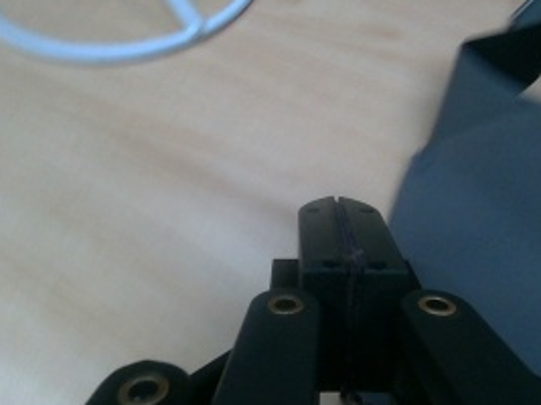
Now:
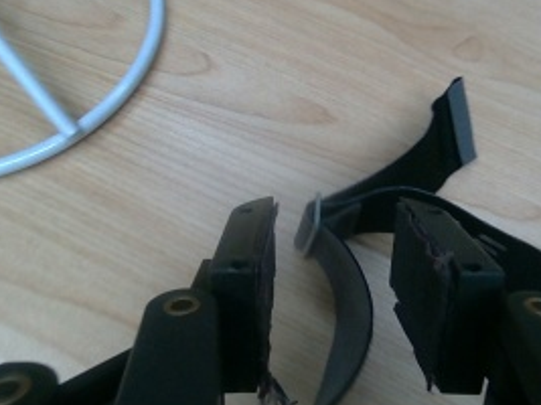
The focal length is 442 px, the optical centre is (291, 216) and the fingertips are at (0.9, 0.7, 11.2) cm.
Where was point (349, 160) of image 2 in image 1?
[414, 65]
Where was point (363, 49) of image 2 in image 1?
out of view
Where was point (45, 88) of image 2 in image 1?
out of view
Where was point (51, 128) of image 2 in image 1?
[180, 24]
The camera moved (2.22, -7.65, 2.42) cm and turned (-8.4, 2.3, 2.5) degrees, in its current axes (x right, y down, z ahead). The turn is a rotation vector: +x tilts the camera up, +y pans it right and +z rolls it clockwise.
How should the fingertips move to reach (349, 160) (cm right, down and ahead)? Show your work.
In image 1: (414, 65)
Lens distortion: small
Without the rotation = (414, 65) rotated by (8.4, -2.3, -2.5) degrees = (394, -15)
Disparity in y = -15 - 160 = -175 px
Pixels from centre = -15 - 216 = -231 px
Depth = (focal length × move down - pixels from centre × move ahead) / disparity = (442 × (-7.65) - (-231) × 2.42) / (-175) = (-3381.3 - (-559.02)) / (-175) = -2822.28 / (-175) = 16.1 cm
Right of the camera = (x - centre x) × depth / focal length = (349 - 291) × 16.1 / 442 = 2.1 cm
Down from the camera = (y - centre y) × depth / focal length = (160 - 216) × 16.1 / 442 = -2.0 cm
Offset = (right, down, depth) - fingertips = (2.1, -2.0, 16.1) - (0.9, 0.7, 11.2) = (1.2, -2.7, 4.9) cm
Between the fingers? no
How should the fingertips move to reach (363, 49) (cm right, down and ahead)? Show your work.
In image 1: out of view, so can't triangulate
Estimated depth ≈ 17.6 cm
Right of the camera = (x - centre x) × depth / focal length = (363 - 291) × 17.6 / 442 = 2.9 cm
Down from the camera = (y - centre y) × depth / focal length = (49 - 216) × 17.6 / 442 = -6.6 cm
Offset = (right, down, depth) - fingertips = (2.9, -6.6, 17.6) - (0.9, 0.7, 11.2) = (2.0, -7.3, 6.4) cm
Between the fingers? no
